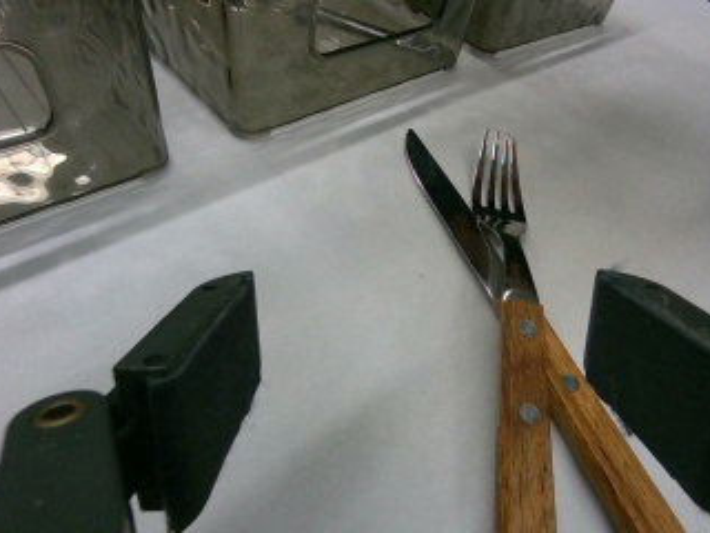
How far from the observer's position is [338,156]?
221 mm

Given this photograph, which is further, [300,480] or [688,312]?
[300,480]

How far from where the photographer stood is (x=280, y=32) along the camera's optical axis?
18.8cm

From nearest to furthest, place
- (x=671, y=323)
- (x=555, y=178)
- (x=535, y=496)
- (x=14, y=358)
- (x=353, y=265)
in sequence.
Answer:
(x=671, y=323) < (x=535, y=496) < (x=14, y=358) < (x=353, y=265) < (x=555, y=178)

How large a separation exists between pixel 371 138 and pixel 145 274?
121mm

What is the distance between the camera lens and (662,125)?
10.99 inches

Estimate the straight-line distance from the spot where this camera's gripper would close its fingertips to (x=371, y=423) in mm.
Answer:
52

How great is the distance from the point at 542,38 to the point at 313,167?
0.22m

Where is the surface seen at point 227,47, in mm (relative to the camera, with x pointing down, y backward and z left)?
(-84, -188, 49)

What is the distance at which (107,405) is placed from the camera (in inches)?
2.55

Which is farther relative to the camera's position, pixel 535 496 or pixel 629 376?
pixel 535 496

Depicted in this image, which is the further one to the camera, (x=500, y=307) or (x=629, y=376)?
(x=500, y=307)

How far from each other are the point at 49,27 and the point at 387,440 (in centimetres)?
15.1

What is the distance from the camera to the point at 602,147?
25.5 cm

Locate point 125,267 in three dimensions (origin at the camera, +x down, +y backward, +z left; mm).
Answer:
(0, -170, 78)

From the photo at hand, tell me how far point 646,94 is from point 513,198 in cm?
17.1

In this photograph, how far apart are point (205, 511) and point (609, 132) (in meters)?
0.27

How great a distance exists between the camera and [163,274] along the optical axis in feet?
0.56

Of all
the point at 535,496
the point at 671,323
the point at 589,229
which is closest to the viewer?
the point at 671,323

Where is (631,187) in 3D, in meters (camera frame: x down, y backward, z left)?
(-0.040, -0.236, -0.141)

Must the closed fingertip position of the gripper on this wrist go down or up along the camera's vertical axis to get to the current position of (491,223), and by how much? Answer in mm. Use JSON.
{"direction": "up", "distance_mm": 26}

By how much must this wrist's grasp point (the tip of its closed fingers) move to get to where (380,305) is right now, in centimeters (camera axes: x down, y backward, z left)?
(0.6, -6.0, 0.8)

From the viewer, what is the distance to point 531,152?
24.3cm

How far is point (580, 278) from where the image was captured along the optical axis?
19.2 cm

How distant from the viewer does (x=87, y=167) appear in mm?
176

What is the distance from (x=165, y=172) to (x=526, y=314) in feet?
0.49

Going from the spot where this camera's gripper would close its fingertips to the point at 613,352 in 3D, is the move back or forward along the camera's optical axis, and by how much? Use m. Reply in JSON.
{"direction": "back", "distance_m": 0.027}
